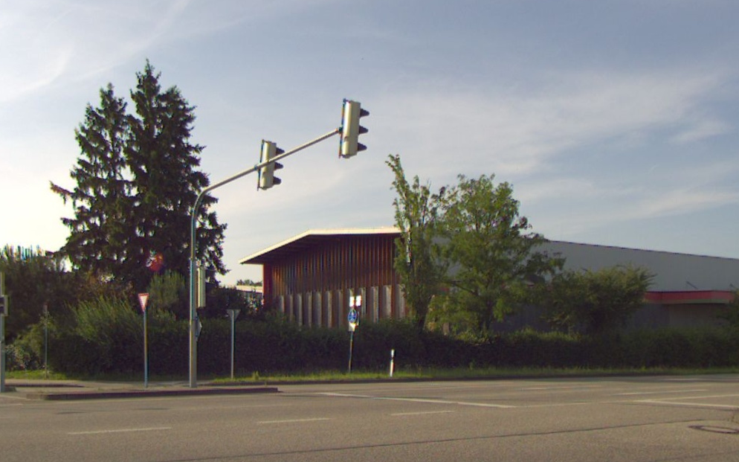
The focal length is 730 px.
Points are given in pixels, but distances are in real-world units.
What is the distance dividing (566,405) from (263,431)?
6.80 m

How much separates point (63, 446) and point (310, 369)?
2202 centimetres

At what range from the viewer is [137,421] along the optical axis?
10.6 meters

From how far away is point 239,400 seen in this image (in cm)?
1517

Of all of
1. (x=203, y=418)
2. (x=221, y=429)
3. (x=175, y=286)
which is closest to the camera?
(x=221, y=429)

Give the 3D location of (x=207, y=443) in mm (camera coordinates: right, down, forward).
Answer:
(-1912, 2392, 8309)

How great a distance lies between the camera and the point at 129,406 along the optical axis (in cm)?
1351

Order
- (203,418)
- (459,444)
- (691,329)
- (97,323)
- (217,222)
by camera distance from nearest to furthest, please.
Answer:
(459,444), (203,418), (97,323), (217,222), (691,329)

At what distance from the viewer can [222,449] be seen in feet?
25.5

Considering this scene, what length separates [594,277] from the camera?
47.3 metres

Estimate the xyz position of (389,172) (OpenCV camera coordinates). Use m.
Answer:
(1.01, -3.00, 41.27)

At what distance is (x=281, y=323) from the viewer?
34.0 m

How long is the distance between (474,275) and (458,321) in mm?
3627

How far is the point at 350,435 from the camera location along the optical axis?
907 cm

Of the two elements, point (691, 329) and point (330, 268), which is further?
point (330, 268)

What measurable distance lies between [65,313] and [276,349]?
32.4 ft

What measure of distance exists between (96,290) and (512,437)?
27.2 meters

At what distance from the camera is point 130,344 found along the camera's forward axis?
3044 cm

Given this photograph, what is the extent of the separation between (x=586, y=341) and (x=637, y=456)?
130 feet

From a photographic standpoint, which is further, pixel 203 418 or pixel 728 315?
pixel 728 315

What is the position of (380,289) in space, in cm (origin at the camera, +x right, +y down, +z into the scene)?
(76, 441, 5853)

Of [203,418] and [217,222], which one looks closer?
[203,418]

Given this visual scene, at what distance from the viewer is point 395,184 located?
41437 mm
